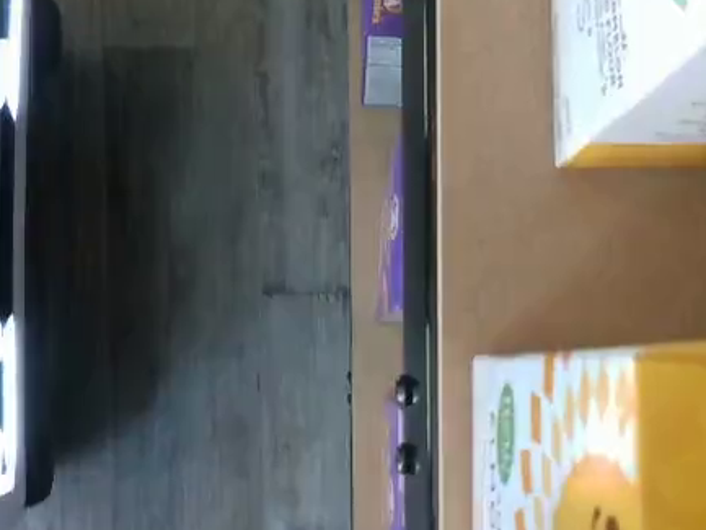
Input: From where the camera stands, is point (126,0) or point (0,110) closer?
(A) point (0,110) (B) point (126,0)
Output: A
Input: Tell me the distance from the camera to point (486,39).
(A) 17.5 centimeters (B) 25.2 centimeters
Output: B
Input: Of point (687,150) and point (59,106), which sits deeper in the scene?
(A) point (687,150) (B) point (59,106)
Output: B
Input: Determine whether point (626,419) is positioned farther from the camera than point (155,26).
(A) Yes (B) No
Output: B
